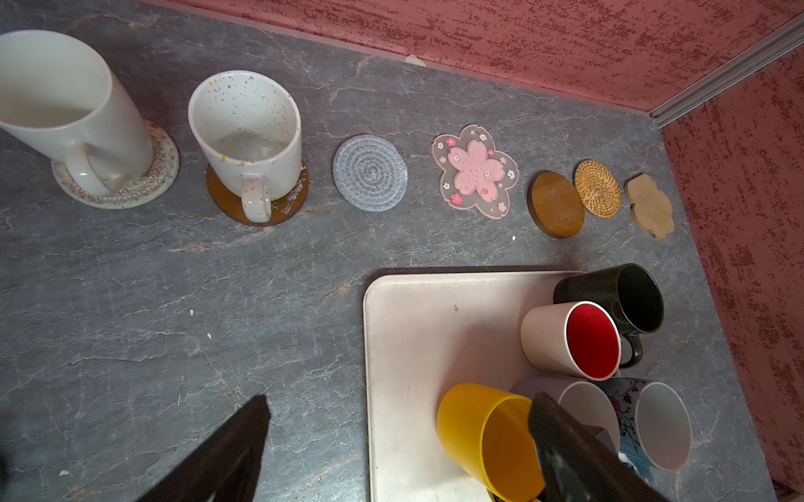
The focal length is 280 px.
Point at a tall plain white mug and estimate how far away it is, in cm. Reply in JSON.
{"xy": [68, 108], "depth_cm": 26.2}
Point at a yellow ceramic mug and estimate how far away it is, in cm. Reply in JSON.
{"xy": [481, 421], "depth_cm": 26.3}
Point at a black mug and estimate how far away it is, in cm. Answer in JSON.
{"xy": [637, 302], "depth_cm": 38.4}
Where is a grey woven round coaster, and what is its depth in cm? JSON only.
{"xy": [369, 170], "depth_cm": 38.8}
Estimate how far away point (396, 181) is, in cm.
39.6
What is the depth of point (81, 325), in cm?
26.4
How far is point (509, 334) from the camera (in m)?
0.394
